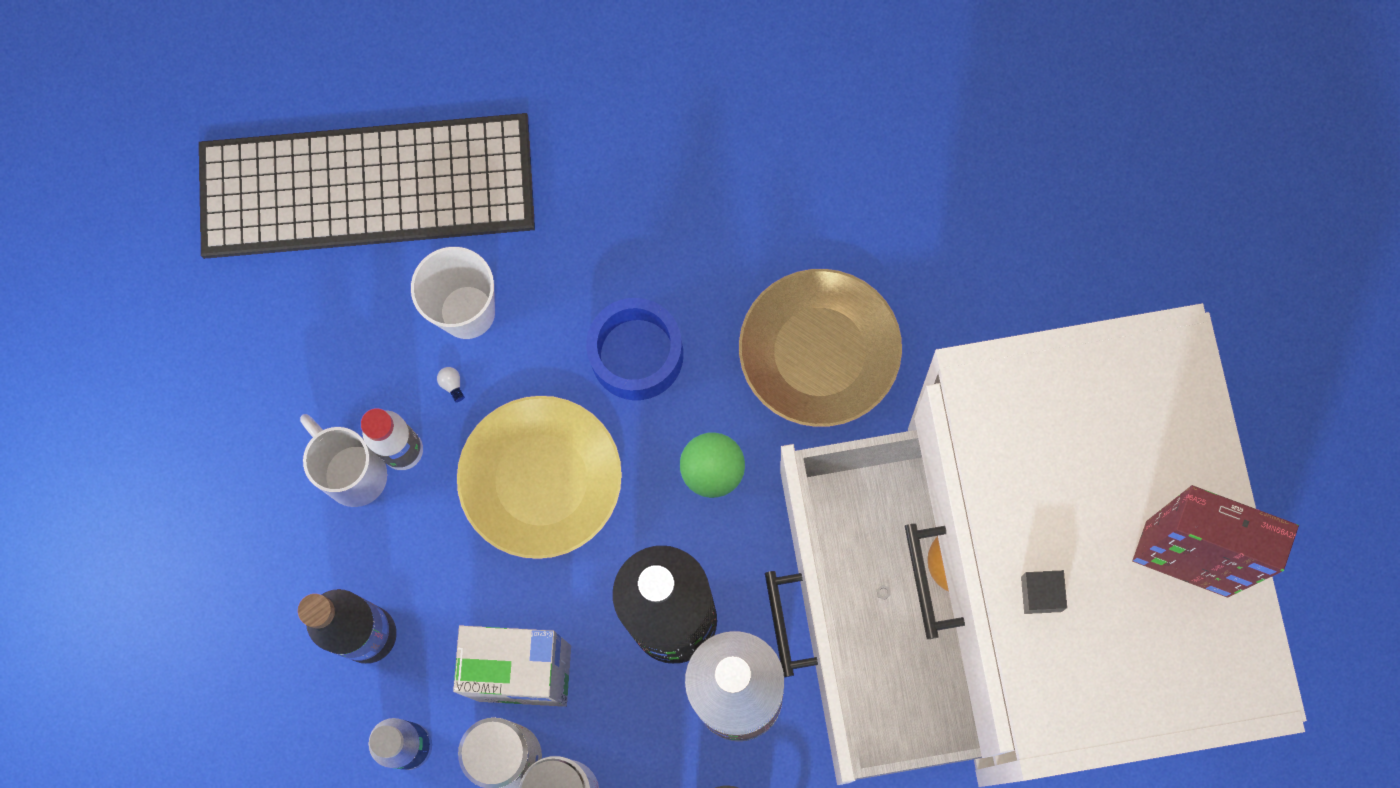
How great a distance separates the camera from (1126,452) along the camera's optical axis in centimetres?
159.2

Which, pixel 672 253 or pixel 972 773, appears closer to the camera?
pixel 972 773

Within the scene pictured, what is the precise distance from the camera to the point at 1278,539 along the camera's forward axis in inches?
54.89

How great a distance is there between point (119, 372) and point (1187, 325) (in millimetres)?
1103

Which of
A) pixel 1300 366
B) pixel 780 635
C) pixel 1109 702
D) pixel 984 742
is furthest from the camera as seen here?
pixel 1300 366

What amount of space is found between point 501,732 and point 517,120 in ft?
2.172

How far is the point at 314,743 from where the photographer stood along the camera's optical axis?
1.901 m

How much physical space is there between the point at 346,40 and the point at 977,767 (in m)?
1.029

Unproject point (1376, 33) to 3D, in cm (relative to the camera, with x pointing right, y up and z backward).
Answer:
(72.9, 38.9, -202.5)

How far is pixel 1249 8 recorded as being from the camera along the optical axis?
80.19 inches

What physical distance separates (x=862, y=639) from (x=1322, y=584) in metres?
0.469

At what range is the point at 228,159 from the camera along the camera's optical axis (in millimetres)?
2024

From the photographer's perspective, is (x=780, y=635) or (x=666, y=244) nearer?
(x=780, y=635)

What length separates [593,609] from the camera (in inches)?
75.59

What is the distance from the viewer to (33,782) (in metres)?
1.902

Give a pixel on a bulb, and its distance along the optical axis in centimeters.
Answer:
[450, 382], 195.6 centimeters

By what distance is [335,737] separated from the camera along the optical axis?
6.237 ft

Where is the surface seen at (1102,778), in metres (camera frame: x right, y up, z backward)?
(0.399, -0.382, -1.864)
